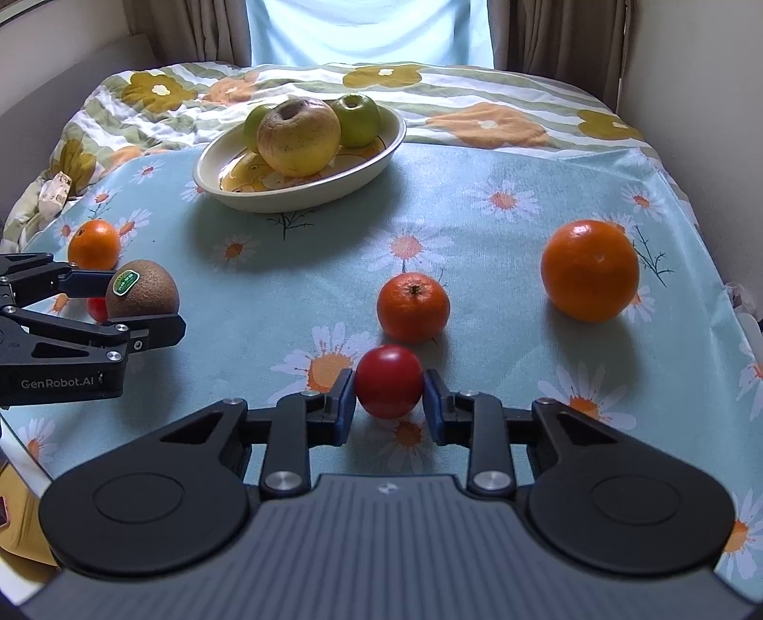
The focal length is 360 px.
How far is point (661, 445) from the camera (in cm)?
13.4
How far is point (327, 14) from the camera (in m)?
1.18
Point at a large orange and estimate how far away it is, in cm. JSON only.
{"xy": [590, 270], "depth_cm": 16.3}
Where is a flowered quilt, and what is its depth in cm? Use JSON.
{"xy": [477, 105], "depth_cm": 80.9}
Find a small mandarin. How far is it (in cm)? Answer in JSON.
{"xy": [413, 308], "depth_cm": 17.4}
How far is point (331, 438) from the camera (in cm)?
9.4
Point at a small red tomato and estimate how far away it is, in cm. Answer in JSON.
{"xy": [389, 380], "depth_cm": 12.9}
